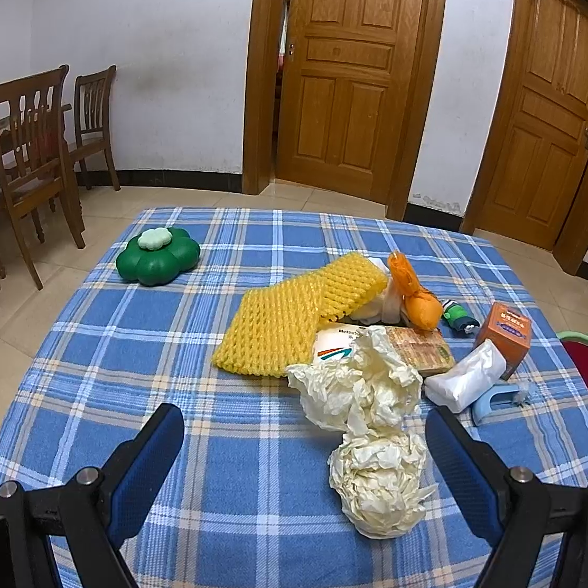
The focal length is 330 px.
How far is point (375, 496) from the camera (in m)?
0.148
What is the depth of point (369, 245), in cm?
41.1
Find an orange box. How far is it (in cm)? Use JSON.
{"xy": [505, 327], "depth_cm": 24.4}
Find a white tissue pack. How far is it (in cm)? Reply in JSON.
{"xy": [456, 389], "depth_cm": 21.4}
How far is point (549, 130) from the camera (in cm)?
133.9
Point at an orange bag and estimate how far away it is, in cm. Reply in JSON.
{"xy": [423, 308], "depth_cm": 23.9}
